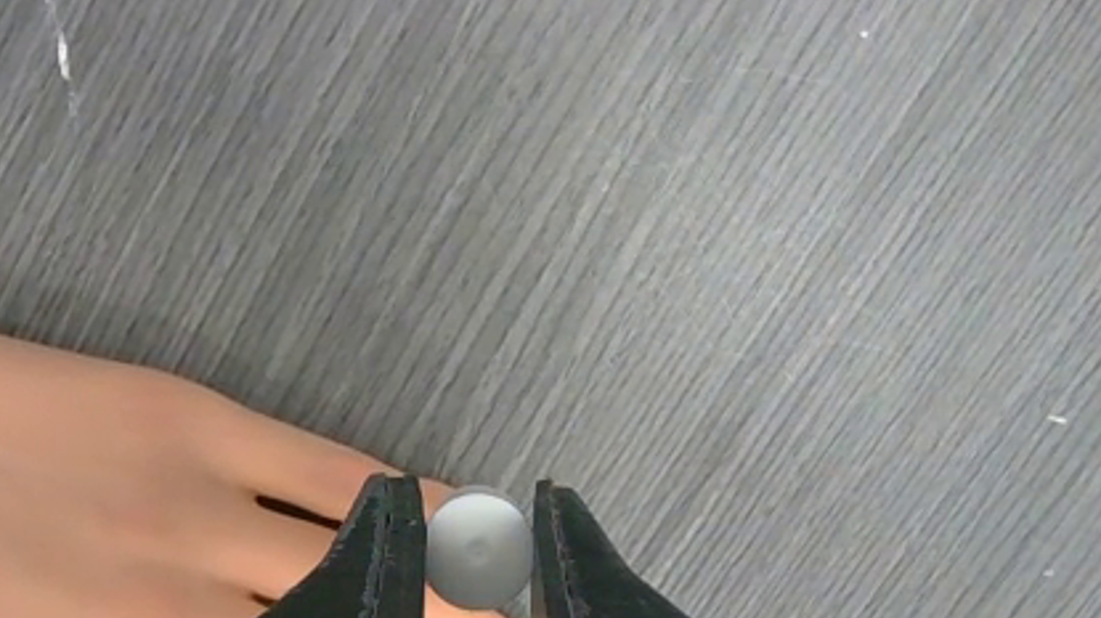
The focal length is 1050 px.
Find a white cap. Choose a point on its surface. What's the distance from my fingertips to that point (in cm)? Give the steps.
Where the fingertips would meet: pixel (480, 504), depth ≈ 14.9 cm
White cap: pixel (476, 537), depth ≈ 12.6 cm
Ahead = object depth − fingertip depth = 12.6 − 14.9 = -2.3 cm
Right of the fingertips ≈ 0.0 cm
Down from the fingertips ≈ 0.1 cm
Distance = √(ahead² + right² + down²) = √((-2.3)² + 0.0² + 0.1²) = 2.3 cm
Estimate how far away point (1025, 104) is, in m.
0.192
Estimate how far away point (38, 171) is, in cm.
19.2
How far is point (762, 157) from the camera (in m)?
0.193
